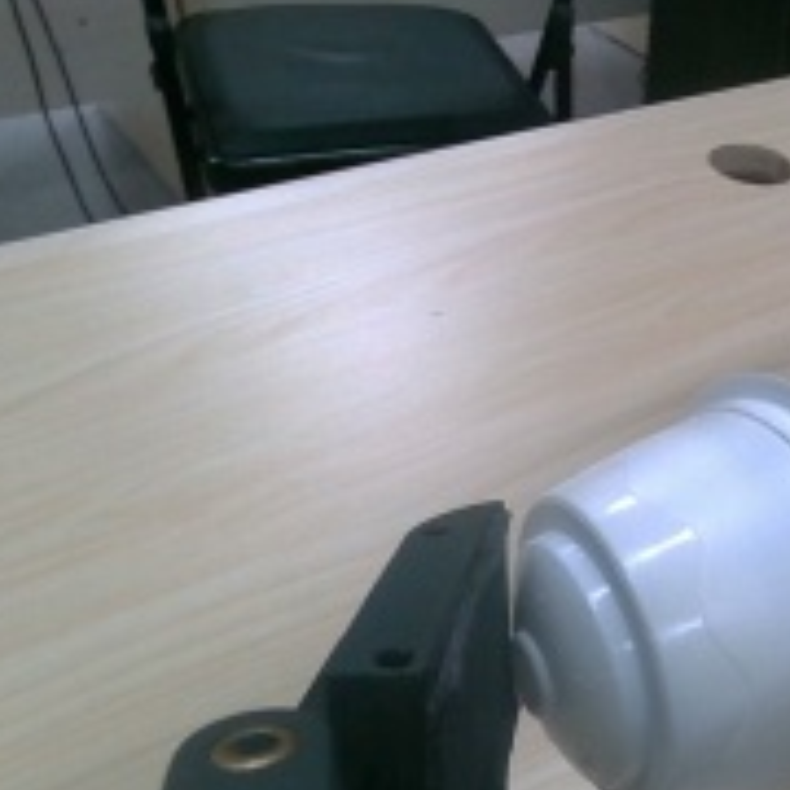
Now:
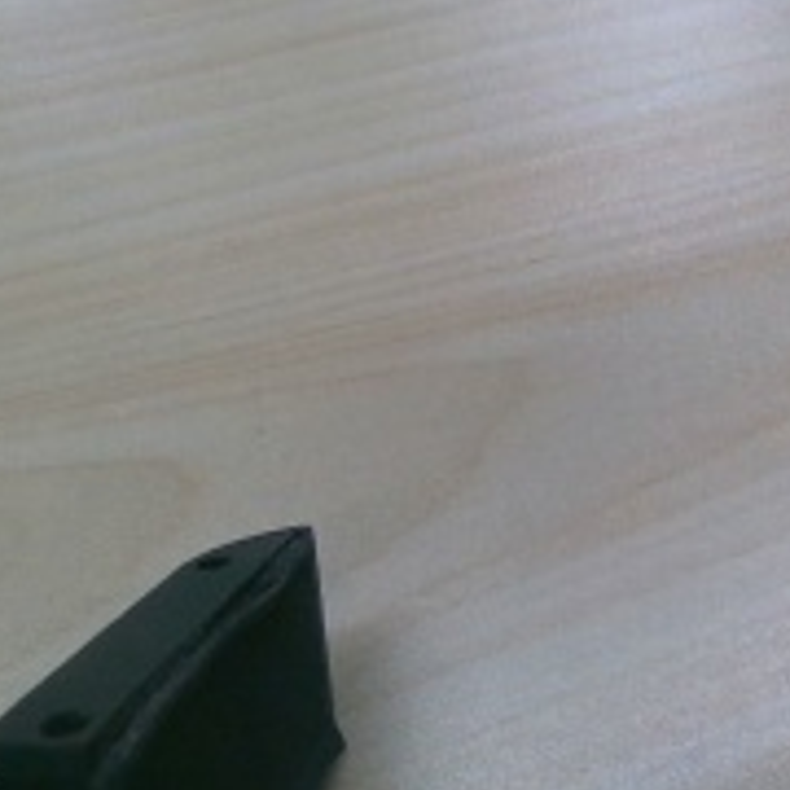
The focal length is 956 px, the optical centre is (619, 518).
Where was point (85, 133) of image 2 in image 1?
out of view
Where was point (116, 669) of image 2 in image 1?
on the gripper
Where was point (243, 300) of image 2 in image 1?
out of view
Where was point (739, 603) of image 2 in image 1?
out of view
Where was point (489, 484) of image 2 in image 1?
out of view
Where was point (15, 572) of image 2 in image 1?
out of view
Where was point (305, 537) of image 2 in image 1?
on the gripper
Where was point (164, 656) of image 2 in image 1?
on the gripper
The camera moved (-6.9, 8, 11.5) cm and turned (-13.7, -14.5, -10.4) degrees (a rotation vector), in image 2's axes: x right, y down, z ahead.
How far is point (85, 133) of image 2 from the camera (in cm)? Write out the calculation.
Same point in image 1: out of view, so can't triangulate
Estimated depth ≈ 15.4 cm
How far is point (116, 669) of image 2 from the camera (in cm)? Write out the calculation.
Same point in image 1: it moves with the camera, so can't triangulate
Estimated depth ≈ 6.7 cm
